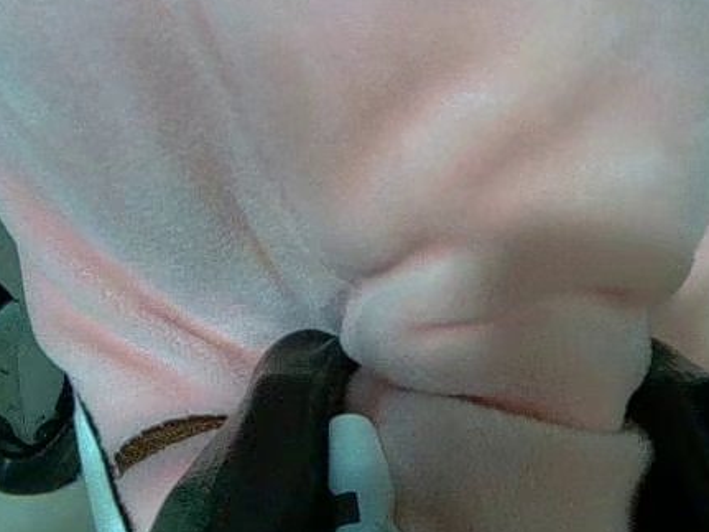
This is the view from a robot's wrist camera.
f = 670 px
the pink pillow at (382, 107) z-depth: 67 millimetres
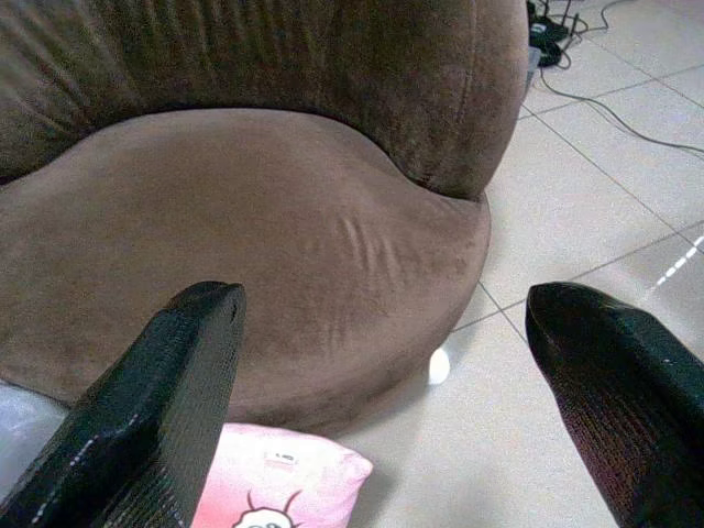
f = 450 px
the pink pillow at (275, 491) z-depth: 441 millimetres
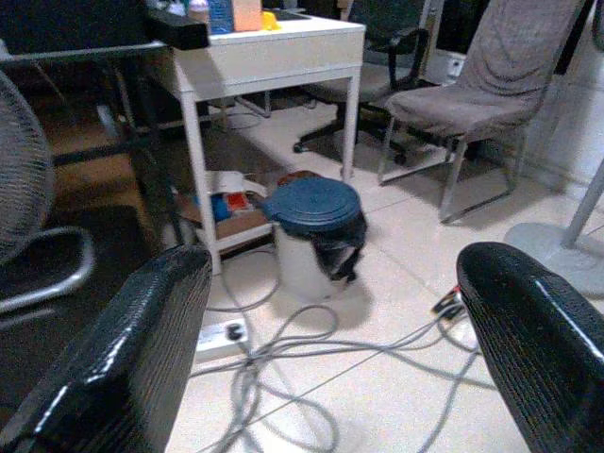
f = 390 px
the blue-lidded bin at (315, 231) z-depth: 981 millimetres
